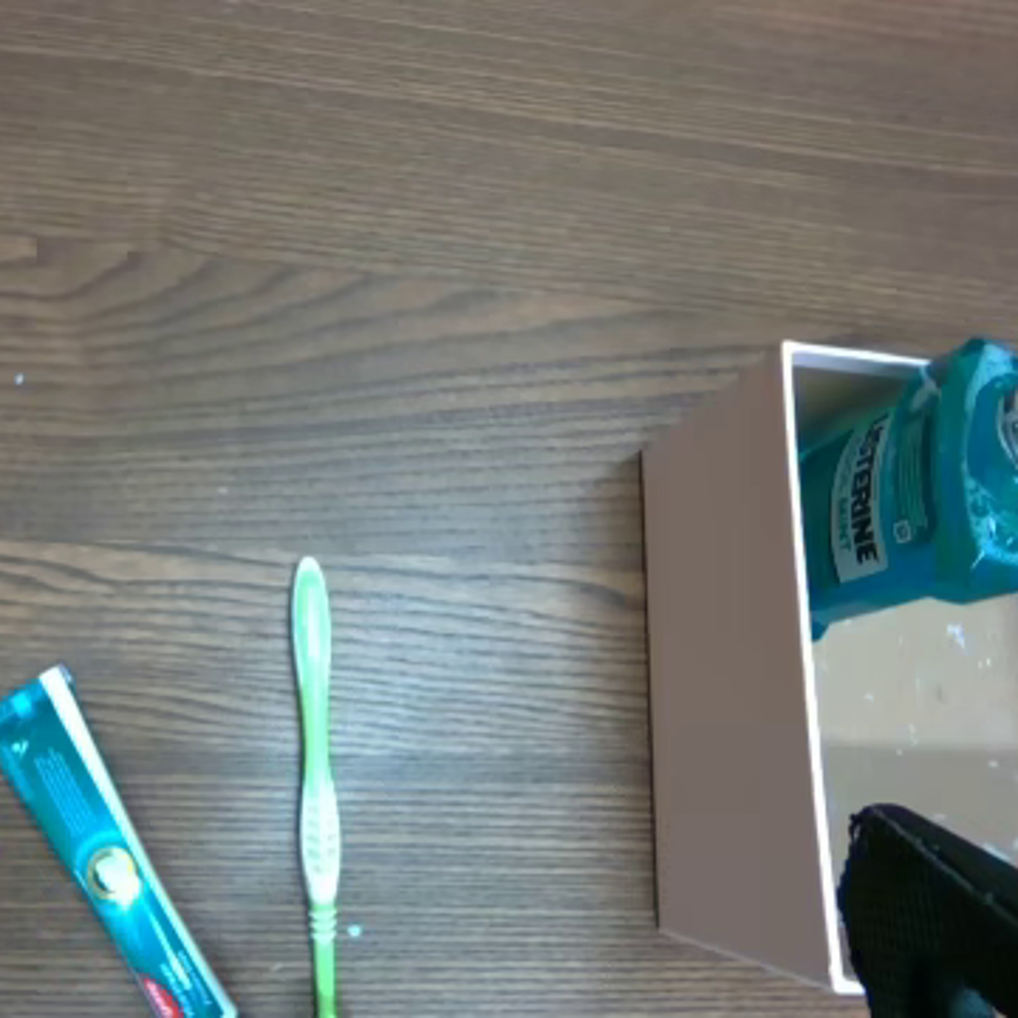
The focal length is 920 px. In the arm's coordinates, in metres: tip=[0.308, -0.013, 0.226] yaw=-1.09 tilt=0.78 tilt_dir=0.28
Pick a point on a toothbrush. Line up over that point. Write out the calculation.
Toothbrush: at (318, 793)
Where the gripper would land: (263, 808)
Error right in the image ~ 0.018 m
Error up in the image ~ 0.006 m
Image right, in the arm's axes = (cos(yaw), sin(yaw)) = (cos(-1.09), sin(-1.09)) = (0.462, -0.887)
Image up, in the arm's axes = (-sin(yaw), cos(yaw)) = (0.887, 0.462)
Move = error right * image right + error up * image up = 0.018 * (0.462, -0.887) + 0.006 * (0.887, 0.462) = (0.014, -0.013) m
New position = tip + move = (0.308, -0.013) + (0.014, -0.013) = (0.322, -0.026) m
Distance to move = sqrt(0.014**2 + (-0.013)**2) = 0.019 m
Lined up to begin with (within 0.02 m)? 0.019 < 0.02, so yes
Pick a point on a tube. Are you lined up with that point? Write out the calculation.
Tube: at (91, 852)
Where the gripper would land: (263, 808)
Error right in the image ~ -0.054 m
Error up in the image ~ -0.013 m
Image right, in the arm's axes = (cos(yaw), sin(yaw)) = (cos(-1.09), sin(-1.09)) = (0.462, -0.887)
Image up, in the arm's axes = (-sin(yaw), cos(yaw)) = (0.887, 0.462)
Move = error right * image right + error up * image up = -0.054 * (0.462, -0.887) + (-0.013) * (0.887, 0.462) = (-0.036, 0.042) m
New position = tip + move = (0.308, -0.013) + (-0.036, 0.042) = (0.272, 0.029) m
Distance to move = sqrt((-0.036)**2 + 0.042**2) = 0.055 m
Lined up (within 0.02 m)? 0.055 >= 0.02, so no
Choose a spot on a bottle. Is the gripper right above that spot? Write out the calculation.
Bottle: at (937, 493)
Where the gripper would land: (263, 808)
Error right in the image ~ 0.174 m
Error up in the image ~ 0.087 m
Image right, in the arm's axes = (cos(yaw), sin(yaw)) = (cos(-1.09), sin(-1.09)) = (0.462, -0.887)
Image up, in the arm's axes = (-sin(yaw), cos(yaw)) = (0.887, 0.462)
Move = error right * image right + error up * image up = 0.174 * (0.462, -0.887) + 0.087 * (0.887, 0.462) = (0.158, -0.114) m
New position = tip + move = (0.308, -0.013) + (0.158, -0.114) = (0.466, -0.127) m
Distance to move = sqrt(0.158**2 + (-0.114)**2) = 0.195 m
Lined up (within 0.02 m)? 0.195 >= 0.02, so no
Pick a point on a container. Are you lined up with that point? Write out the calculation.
Container: at (739, 711)
Where the gripper would land: (263, 808)
Error right in the image ~ 0.141 m
Error up in the image ~ 0.031 m
Image right, in the arm's axes = (cos(yaw), sin(yaw)) = (cos(-1.09), sin(-1.09)) = (0.462, -0.887)
Image up, in the arm's axes = (-sin(yaw), cos(yaw)) = (0.887, 0.462)
Move = error right * image right + error up * image up = 0.141 * (0.462, -0.887) + 0.031 * (0.887, 0.462) = (0.093, -0.111) m
New position = tip + move = (0.308, -0.013) + (0.093, -0.111) = (0.401, -0.124) m
Distance to move = sqrt(0.093**2 + (-0.111)**2) = 0.145 m
Lined up (within 0.02 m)? 0.145 >= 0.02, so no
